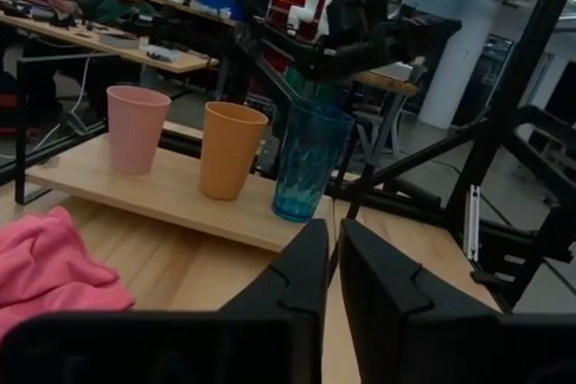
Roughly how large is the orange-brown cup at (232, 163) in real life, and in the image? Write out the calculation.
Real span ~ 13.3 cm
Opposite edges: (229, 199), (237, 105)
Span in pixels = sqrt((237 - 229)**2 + (199 - 105)**2) = 94 px
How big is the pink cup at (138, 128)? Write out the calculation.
Real span ~ 12.4 cm
Opposite edges: (138, 88), (138, 173)
Span in pixels = 173 - 88 = 85 px
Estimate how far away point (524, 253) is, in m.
0.840
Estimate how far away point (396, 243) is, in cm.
69.3
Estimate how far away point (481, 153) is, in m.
0.771
